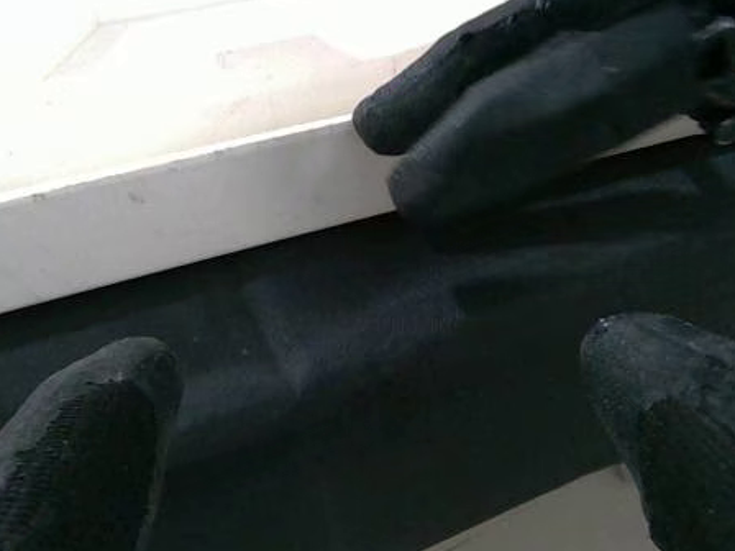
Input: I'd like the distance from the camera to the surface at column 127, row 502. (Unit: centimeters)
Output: 7.6 cm.
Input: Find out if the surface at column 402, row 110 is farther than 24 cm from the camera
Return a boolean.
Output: false
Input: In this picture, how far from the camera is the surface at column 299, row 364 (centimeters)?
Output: That's 18.8 cm.
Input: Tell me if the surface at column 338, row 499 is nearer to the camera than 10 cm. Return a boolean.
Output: false
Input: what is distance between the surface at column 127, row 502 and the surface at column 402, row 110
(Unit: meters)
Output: I get 0.126 m.
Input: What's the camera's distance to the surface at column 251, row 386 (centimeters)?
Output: 18.4 cm or so.
